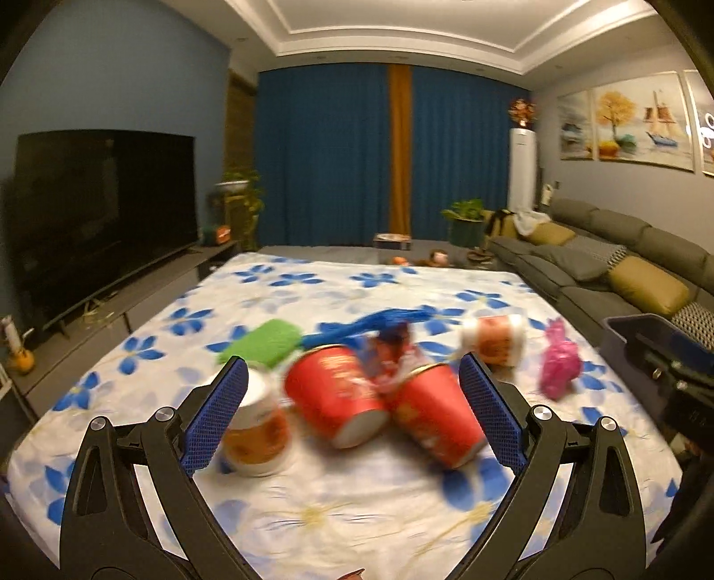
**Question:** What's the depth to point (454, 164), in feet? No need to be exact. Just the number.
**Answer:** 10

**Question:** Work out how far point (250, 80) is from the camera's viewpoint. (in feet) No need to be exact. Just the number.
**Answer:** 8

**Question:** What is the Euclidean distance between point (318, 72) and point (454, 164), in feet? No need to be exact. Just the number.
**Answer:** 7

